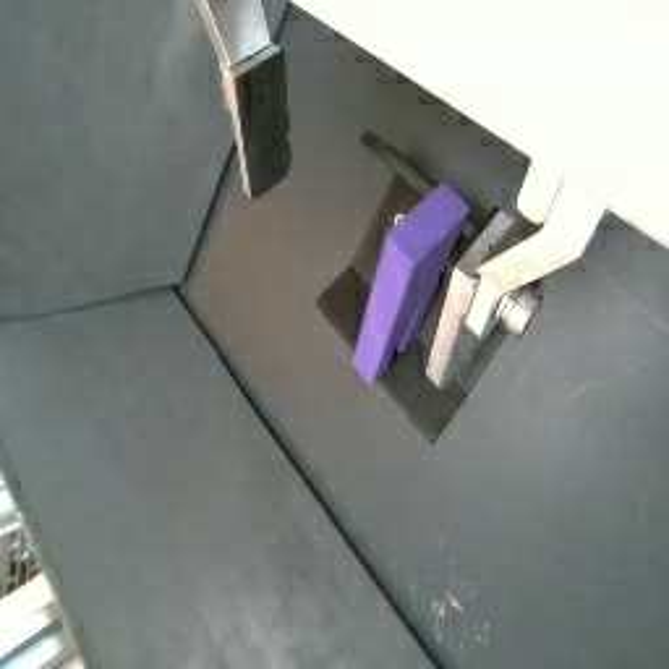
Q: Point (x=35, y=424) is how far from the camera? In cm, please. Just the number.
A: 39.4
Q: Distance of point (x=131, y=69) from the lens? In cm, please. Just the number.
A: 35.6
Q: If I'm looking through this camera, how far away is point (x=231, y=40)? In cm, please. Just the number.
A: 13.5
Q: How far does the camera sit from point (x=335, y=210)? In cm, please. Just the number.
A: 34.7
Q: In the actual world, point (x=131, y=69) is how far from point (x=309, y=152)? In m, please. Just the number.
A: 0.166
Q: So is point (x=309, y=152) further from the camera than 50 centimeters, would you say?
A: no
